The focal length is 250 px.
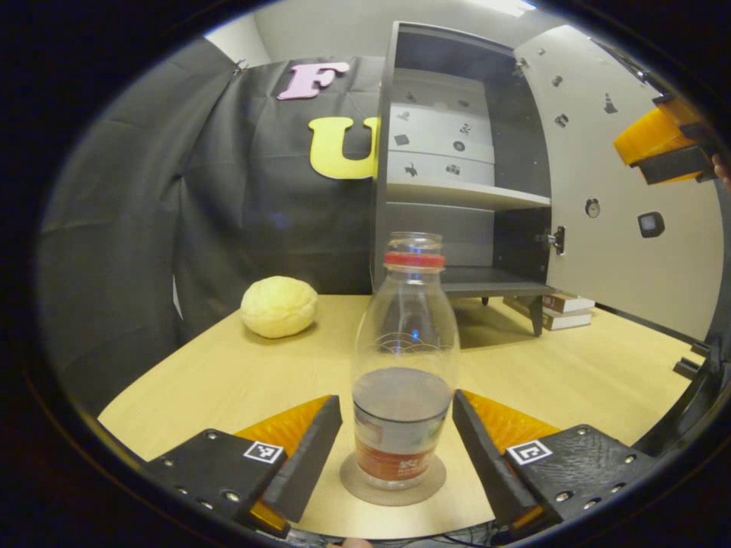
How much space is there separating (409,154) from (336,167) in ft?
0.85

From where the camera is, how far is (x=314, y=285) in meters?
0.84

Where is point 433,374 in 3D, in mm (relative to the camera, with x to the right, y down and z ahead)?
(32, 56, 107)

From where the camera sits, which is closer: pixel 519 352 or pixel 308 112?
pixel 519 352

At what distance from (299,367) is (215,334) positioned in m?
0.26

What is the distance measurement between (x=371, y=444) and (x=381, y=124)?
1.563 feet

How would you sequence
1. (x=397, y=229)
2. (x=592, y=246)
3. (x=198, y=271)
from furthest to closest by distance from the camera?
(x=198, y=271) → (x=397, y=229) → (x=592, y=246)

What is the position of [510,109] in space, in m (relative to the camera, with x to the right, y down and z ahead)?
(0.412, -0.579, 0.474)

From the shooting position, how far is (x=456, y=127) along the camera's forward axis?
62.8 centimetres

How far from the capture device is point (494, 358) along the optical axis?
388mm

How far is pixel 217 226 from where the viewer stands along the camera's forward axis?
781 millimetres

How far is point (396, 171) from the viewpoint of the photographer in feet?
2.16

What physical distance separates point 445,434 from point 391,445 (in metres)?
0.17

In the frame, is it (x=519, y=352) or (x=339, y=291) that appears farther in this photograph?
(x=339, y=291)

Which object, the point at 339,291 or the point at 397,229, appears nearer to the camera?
the point at 397,229

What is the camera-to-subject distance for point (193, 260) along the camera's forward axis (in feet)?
2.58

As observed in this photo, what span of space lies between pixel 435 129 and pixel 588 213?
56.4cm

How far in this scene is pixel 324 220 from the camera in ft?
2.60

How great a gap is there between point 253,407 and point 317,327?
308 millimetres

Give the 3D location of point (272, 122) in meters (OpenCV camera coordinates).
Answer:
(-0.400, -0.681, 0.745)

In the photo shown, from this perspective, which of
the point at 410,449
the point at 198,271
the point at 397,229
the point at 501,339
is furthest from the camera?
the point at 198,271

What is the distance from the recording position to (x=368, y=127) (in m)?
0.75

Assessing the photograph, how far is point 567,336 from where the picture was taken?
1.404ft
